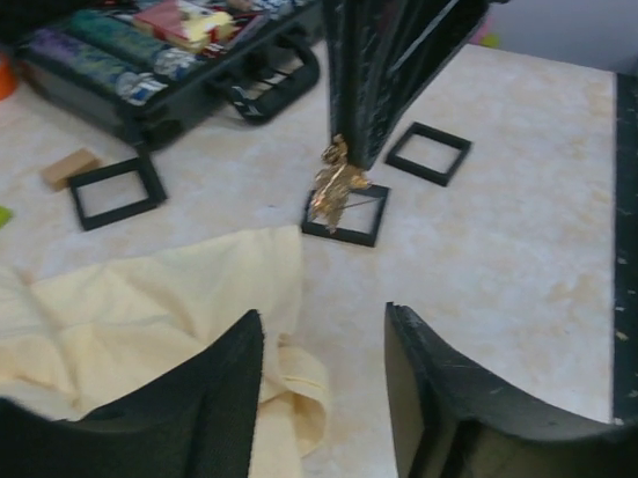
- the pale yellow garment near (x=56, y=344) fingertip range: 29.3 cm
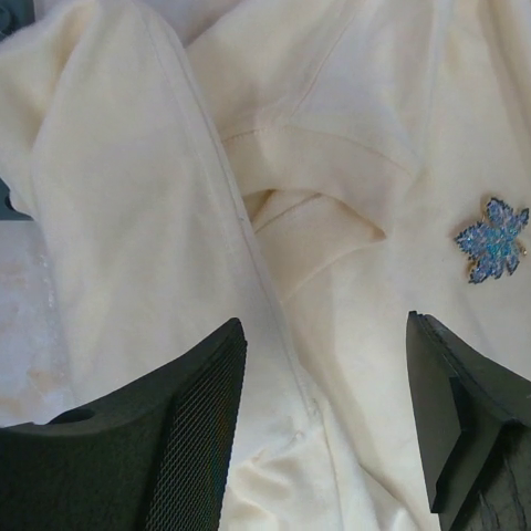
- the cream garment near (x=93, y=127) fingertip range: 11.0 cm
